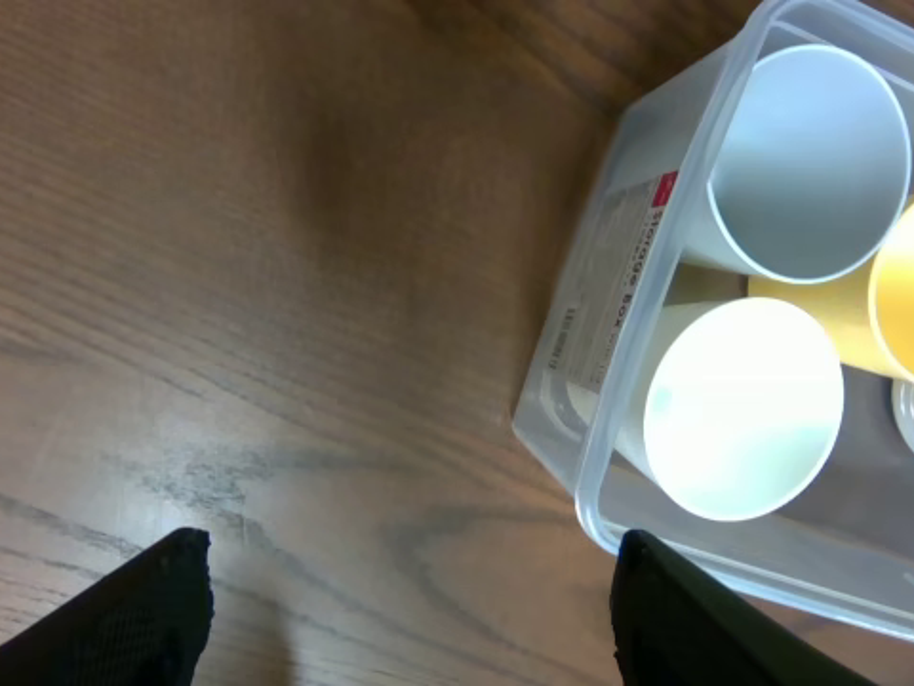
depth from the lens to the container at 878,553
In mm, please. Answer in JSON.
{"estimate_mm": 333}
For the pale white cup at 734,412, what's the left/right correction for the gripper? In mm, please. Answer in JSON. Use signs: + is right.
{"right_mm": 115}
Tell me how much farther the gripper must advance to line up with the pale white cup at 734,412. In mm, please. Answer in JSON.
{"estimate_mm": 111}
